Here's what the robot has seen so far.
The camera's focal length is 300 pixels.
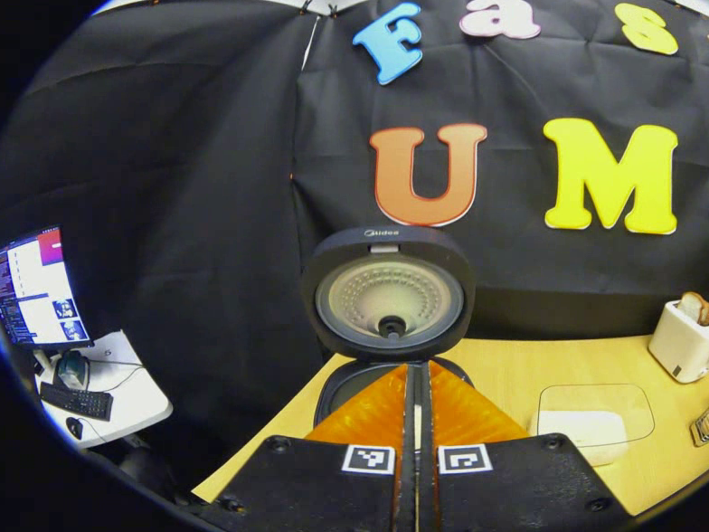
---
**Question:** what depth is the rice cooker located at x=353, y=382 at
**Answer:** 381 millimeters

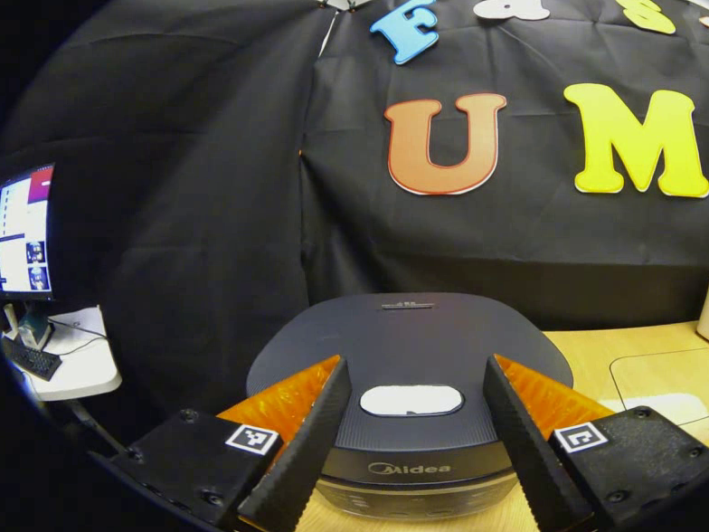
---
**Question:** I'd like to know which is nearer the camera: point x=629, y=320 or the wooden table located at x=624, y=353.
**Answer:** the wooden table located at x=624, y=353

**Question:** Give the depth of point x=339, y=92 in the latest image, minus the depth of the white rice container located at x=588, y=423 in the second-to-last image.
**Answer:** 435 millimeters

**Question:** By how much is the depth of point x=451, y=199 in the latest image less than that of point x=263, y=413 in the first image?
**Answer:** 372 millimeters

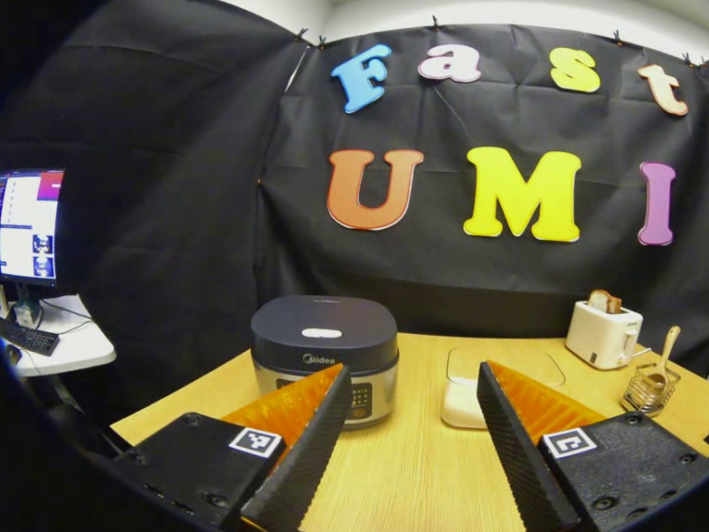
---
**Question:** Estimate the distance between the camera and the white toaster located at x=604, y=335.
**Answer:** 430 millimeters

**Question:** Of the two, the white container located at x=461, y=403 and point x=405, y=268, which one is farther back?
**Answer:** point x=405, y=268

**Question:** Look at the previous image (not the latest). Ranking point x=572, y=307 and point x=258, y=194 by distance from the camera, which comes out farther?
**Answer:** point x=258, y=194

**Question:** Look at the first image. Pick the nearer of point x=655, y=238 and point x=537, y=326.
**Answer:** point x=655, y=238

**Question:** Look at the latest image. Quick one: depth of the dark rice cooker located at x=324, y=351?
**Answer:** 306 millimeters

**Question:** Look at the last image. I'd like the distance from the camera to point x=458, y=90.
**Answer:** 692 millimeters

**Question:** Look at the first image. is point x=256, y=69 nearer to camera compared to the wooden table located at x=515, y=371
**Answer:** no

